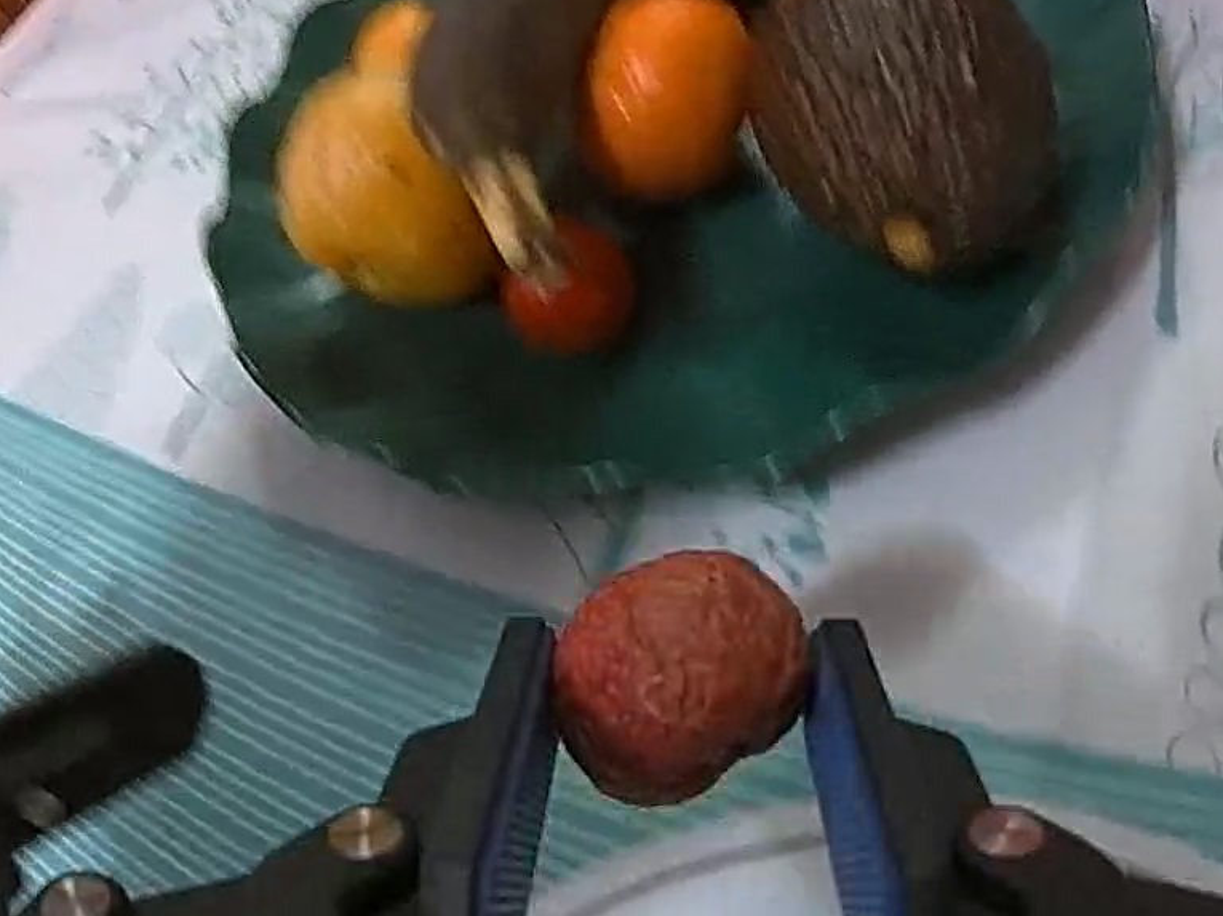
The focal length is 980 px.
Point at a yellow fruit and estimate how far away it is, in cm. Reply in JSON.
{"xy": [371, 202], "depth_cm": 19.2}
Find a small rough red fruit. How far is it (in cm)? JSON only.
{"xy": [683, 696], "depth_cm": 10.3}
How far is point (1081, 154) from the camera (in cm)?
18.6
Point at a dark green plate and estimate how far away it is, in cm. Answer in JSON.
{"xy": [774, 398], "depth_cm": 17.8}
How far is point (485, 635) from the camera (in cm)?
18.3
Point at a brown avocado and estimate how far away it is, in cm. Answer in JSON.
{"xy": [912, 109], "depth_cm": 15.7}
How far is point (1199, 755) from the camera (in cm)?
14.1
